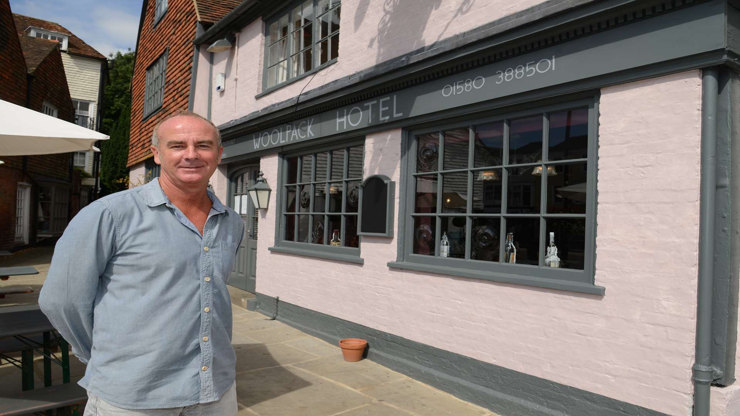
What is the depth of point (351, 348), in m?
5.855
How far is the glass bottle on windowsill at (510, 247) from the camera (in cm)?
460.9
